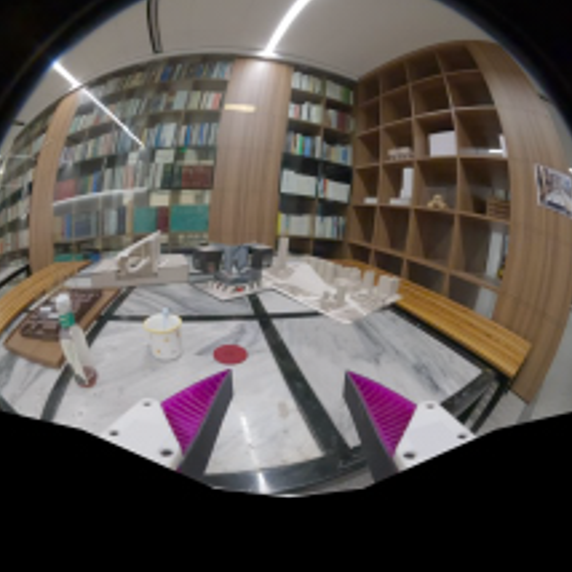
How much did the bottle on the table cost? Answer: Can't tell from the photo.
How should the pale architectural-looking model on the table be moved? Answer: Lift it slowly by its base with both hands so the small raised parts don't get knocked.
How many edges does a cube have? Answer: Twelve edges.
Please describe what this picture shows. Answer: A gripper with two magenta-lined fingers reaches over a marbled table holding a bottle, a white cup, a red disc and pale models, with bookshelves and wooden benches around it.
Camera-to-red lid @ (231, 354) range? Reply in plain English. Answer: 580 millimeters, roughly.
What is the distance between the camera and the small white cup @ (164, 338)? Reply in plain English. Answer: About 485 millimeters.
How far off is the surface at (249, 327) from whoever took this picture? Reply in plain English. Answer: About 732 millimeters from the camera.
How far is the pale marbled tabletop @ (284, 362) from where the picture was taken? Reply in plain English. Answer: 570 millimeters, roughly.
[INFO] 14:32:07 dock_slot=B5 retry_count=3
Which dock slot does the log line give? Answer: The log line gives dock slot B5.
